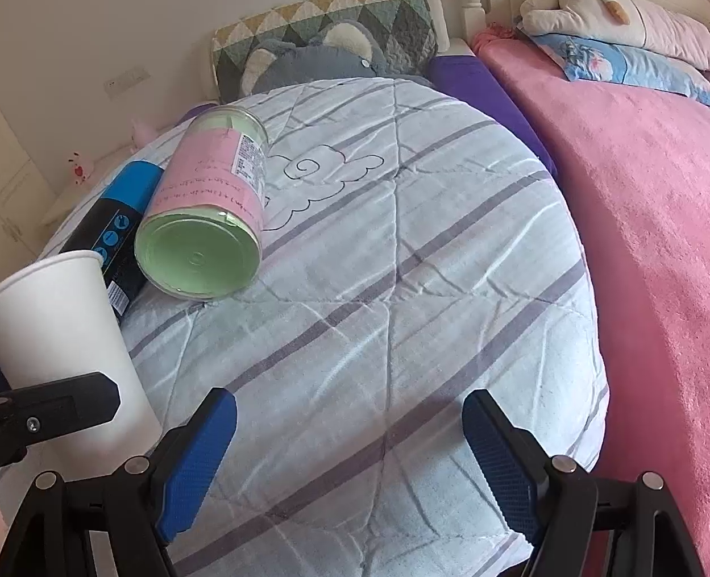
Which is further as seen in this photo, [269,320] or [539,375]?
[269,320]

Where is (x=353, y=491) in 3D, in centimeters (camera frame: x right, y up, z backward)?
(0.0, -7.0, -10.7)

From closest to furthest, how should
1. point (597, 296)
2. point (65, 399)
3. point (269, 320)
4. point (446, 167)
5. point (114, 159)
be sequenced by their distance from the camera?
point (65, 399) → point (269, 320) → point (446, 167) → point (597, 296) → point (114, 159)

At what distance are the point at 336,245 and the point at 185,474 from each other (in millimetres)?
136

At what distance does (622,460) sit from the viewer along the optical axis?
0.240 metres

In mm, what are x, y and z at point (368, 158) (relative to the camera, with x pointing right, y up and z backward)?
(9, 90, -233)

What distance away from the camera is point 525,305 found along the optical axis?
0.139 m

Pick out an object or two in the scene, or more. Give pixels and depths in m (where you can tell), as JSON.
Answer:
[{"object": "pink bed", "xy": [696, 255]}, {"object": "cup", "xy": [65, 335], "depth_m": 0.094}]

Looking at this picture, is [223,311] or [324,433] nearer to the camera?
[324,433]

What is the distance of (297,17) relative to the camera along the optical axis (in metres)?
0.780

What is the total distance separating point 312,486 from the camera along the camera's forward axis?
0.110 metres

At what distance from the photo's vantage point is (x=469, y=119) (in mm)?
247

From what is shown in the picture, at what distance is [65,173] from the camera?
1.362 metres

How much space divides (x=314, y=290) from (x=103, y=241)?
0.138m

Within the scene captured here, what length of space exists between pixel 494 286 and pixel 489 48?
0.984 meters

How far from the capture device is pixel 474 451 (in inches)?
3.94

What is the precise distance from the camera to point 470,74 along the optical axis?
0.644 meters

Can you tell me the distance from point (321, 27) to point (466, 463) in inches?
41.18
